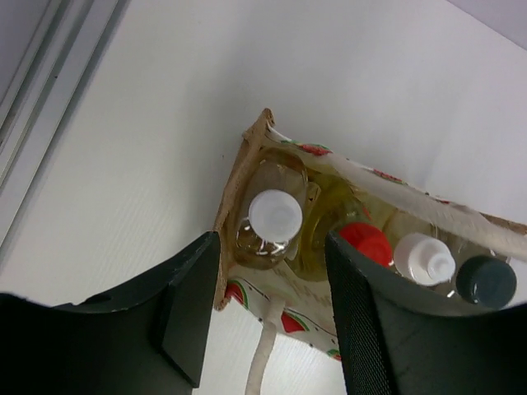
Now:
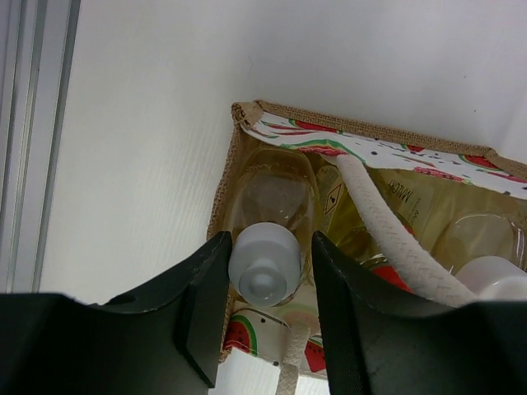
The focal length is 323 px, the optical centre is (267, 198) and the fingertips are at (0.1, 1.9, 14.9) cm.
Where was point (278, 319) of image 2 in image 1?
[261, 292]
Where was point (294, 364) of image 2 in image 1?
[273, 322]
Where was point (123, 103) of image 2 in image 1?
[134, 115]
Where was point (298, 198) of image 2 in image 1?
[296, 182]
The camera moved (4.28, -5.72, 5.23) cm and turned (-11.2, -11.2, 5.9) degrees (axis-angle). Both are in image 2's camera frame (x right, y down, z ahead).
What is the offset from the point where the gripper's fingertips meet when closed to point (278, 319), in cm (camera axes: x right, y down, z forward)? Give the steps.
Same point in image 1: (261, 292)
Lens distortion: small
With the camera's turn undone = (261, 292) rotated by (11.2, 11.2, -5.9) degrees = (330, 224)
Parallax in y = 224 - 319 = -95 px
Pixels from centre = 224 - 198 = 26 px
Depth = (focal length · move down - pixels from centre · move ahead) / parallax = (323 · (-5.72) - 26 · 5.23) / (-95) = (-1847.56 - 135.98) / (-95) = -1983.54 / (-95) = 20.9 cm
Right of the camera = (x - centre x) · depth / focal length = (278 - 267) · 20.9 / 323 = 0.7 cm
Down from the camera = (y - centre y) · depth / focal length = (319 - 198) · 20.9 / 323 = 7.8 cm
From the fingertips = (right, down, depth) - fingertips = (0.7, 7.8, 20.9) - (0.1, 1.9, 14.9) = (0.6, 5.9, 6.0) cm
Between the fingers? no
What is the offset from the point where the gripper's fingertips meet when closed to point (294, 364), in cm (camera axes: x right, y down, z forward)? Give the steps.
Same point in image 1: (273, 322)
Lens distortion: small
With the camera's turn undone = (273, 322) rotated by (11.2, 11.2, -5.9) degrees = (345, 252)
Parallax in y = 252 - 364 = -112 px
Pixels from centre = 252 - 198 = 54 px
Depth = (focal length · move down - pixels from centre · move ahead) / parallax = (323 · (-5.72) - 54 · 5.23) / (-112) = (-1847.56 - 282.42) / (-112) = -2129.98 / (-112) = 19.0 cm
Right of the camera = (x - centre x) · depth / focal length = (294 - 267) · 19.0 / 323 = 1.6 cm
Down from the camera = (y - centre y) · depth / focal length = (364 - 198) · 19.0 / 323 = 9.8 cm
From the fingertips = (right, down, depth) - fingertips = (1.6, 9.8, 19.0) - (0.1, 1.9, 14.9) = (1.5, 7.9, 4.1) cm
Between the fingers? no
